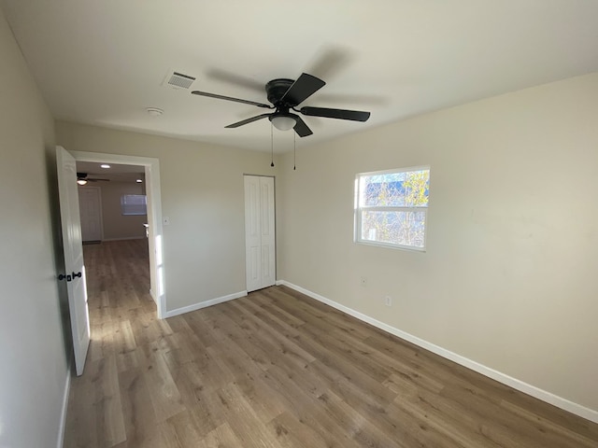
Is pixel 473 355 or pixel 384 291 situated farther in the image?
pixel 384 291

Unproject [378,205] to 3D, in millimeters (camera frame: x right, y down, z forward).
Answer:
(999, -228, 3102)

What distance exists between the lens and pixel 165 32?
4.25 ft

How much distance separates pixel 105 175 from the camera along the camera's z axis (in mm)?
7805

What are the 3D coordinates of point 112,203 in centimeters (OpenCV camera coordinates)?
(-717, -81, 954)

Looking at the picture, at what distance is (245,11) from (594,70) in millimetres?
2300

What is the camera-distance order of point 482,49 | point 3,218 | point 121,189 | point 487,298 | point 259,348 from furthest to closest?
1. point 121,189
2. point 259,348
3. point 487,298
4. point 482,49
5. point 3,218

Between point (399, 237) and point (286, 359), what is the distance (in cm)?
183

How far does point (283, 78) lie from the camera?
1.75m

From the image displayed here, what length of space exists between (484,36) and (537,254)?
168cm

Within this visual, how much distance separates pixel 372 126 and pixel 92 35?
2.54 meters

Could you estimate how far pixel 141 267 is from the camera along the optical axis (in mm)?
5980

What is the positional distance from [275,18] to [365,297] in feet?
9.88

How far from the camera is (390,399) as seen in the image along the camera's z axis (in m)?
2.02

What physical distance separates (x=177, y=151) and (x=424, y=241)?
3.34 metres

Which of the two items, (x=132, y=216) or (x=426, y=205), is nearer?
(x=426, y=205)

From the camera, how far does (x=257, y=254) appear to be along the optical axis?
176 inches

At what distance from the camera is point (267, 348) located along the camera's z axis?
272cm

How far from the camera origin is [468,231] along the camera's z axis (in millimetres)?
2322

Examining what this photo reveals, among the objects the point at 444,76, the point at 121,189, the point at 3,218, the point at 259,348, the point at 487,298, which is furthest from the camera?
the point at 121,189

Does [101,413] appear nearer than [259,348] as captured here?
Yes

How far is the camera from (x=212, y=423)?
5.91 ft

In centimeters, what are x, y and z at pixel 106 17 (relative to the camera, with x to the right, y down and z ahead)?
(-92, -99, 119)
